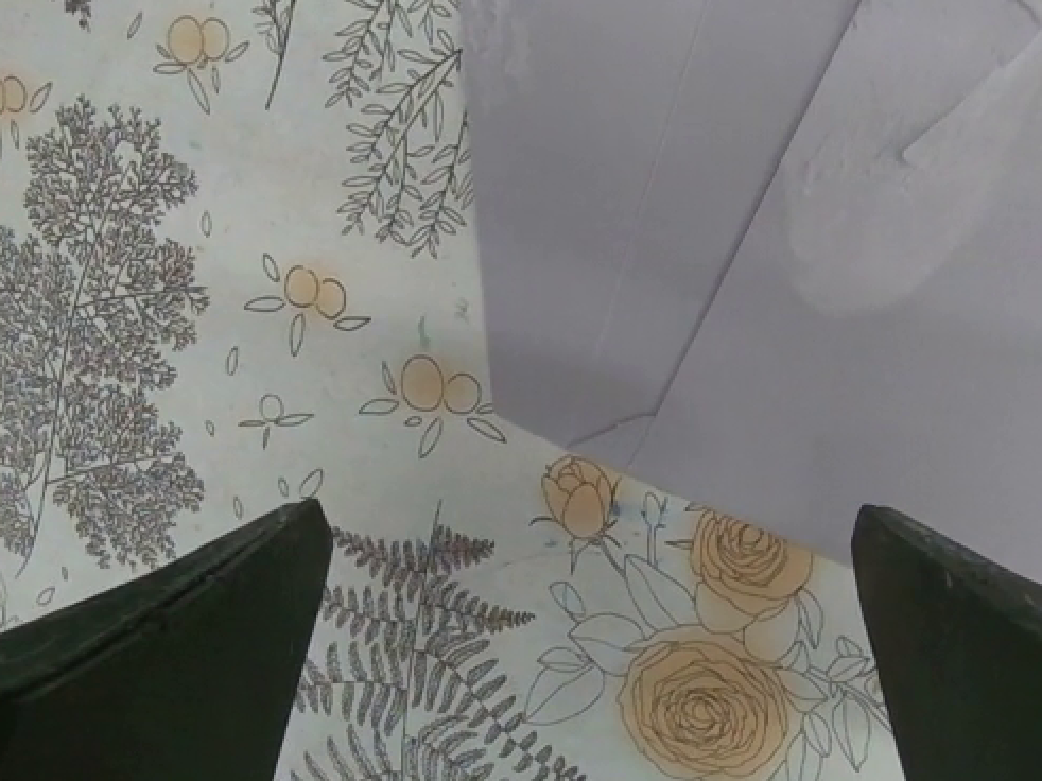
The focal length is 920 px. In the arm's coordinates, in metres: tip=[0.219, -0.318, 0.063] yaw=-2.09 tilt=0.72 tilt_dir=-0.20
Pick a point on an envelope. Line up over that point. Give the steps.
Envelope: pixel (900, 149)
Going straight down, the gripper lands at: (648, 451)
Error right in the picture ≈ 0.048 m
Error up in the picture ≈ 0.062 m
Picture right, in the arm's axes = (cos(yaw), sin(yaw)) = (cos(-2.09), sin(-2.09)) = (-0.496, -0.868)
Picture up, in the arm's axes = (-sin(yaw), cos(yaw)) = (0.868, -0.496)
Move = error right × picture right + error up × picture up = 0.048 × (-0.496, -0.868) + 0.062 × (0.868, -0.496) = (0.030, -0.072) m
New position = tip + move = (0.219, -0.318) + (0.030, -0.072) = (0.249, -0.390) m
Length of the move = √(0.030² + (-0.072)²) = 0.078 m
Lined up already (within 0.02 m)? 0.078 ≥ 0.02, so no
